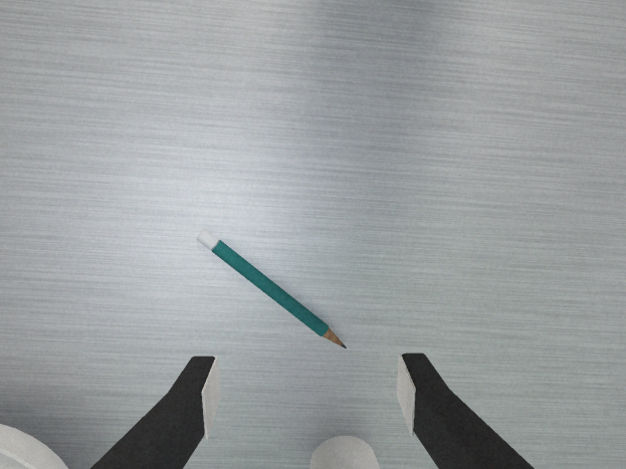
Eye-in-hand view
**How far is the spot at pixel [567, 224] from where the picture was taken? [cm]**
27.4 centimeters.

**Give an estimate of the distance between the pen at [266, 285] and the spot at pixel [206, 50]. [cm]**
14.5 centimeters or so.

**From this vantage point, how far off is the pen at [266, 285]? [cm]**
Looks like 26.4 centimeters.

